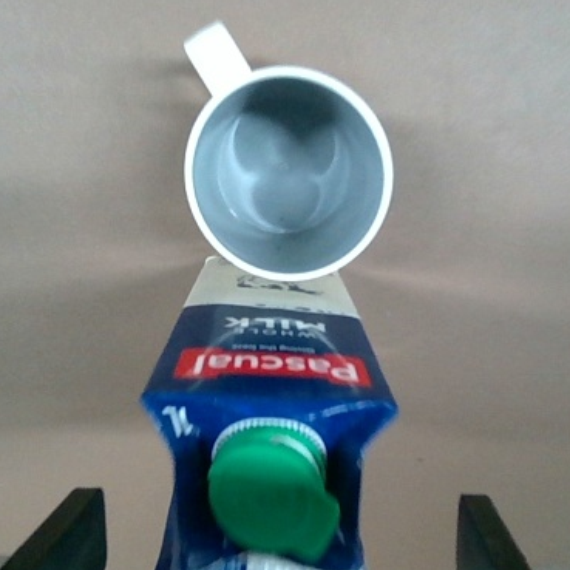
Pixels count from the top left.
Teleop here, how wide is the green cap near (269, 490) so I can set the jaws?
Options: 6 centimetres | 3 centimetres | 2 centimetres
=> 3 centimetres
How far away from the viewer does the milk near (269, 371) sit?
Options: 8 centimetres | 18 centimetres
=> 18 centimetres
